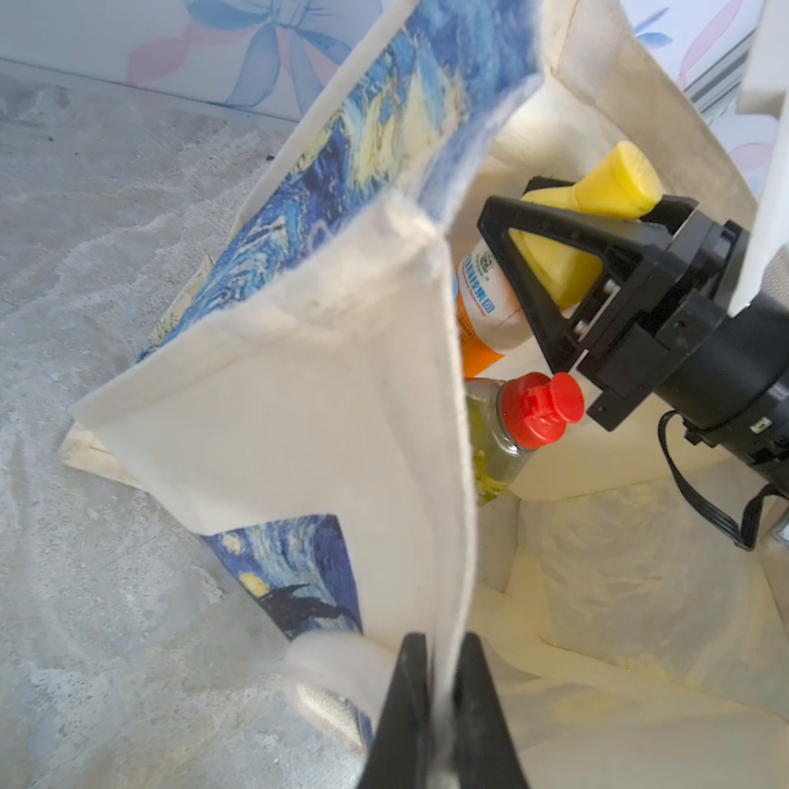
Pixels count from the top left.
- Can the hand, opened 14 mm, get around the red cap? Answer yes or no.
= no
- How much distance lies between the yellow-capped orange dish soap bottle seen at (x=619, y=190) and the red cap seen at (x=540, y=404), point to point in millimetres? Number only.
= 87
